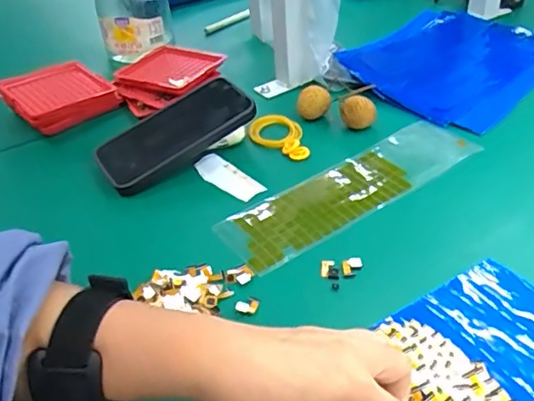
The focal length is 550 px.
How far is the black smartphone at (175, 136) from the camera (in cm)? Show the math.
Edge pixels: (106, 177), (247, 95)
Physical size across the view ≈ 16.2 cm
Size in pixels = √((247 − 106)² + (177 − 95)²) = 163 px
Depth = focal length × physical size / size in pixels = 550 × 16.2 / 163 = 54.7 cm
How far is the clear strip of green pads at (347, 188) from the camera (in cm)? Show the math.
Edge pixels: (234, 252), (460, 137)
Physical size across the view ≈ 23.7 cm
Size in pixels = √((460 − 234)² + (252 − 137)²) = 254 px
Depth = focal length × physical size / size in pixels = 550 × 23.7 / 254 = 51.3 cm
